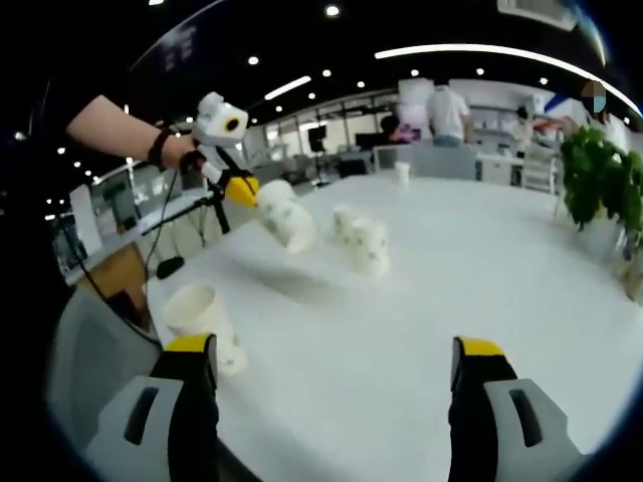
The distance from the camera to pixel (325,182) minus the distance to the cup @ (287,222) comes out to 455.6 cm.
The range from the camera to pixel (441,262) is 34.0 cm.
Seen from the camera, pixel (299,267) lies at a depth of 40.2 cm.
In camera coordinates, pixel (452,271) has a depth of 31.1 cm.
